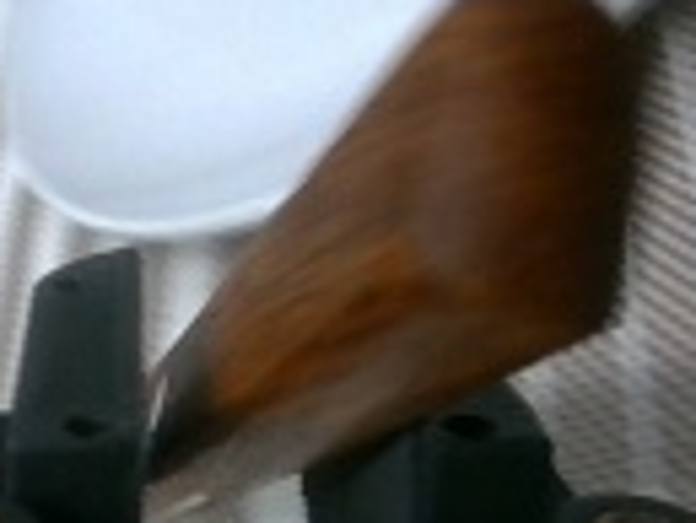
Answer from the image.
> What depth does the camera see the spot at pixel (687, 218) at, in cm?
About 16.4 centimeters.
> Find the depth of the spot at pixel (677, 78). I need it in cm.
About 17.7 centimeters.
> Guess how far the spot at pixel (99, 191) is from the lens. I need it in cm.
22.3 centimeters from the camera.
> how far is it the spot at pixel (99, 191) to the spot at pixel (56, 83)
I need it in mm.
They're about 51 millimeters apart.
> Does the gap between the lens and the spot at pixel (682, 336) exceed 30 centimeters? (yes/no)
No
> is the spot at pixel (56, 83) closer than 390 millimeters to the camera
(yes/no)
Yes
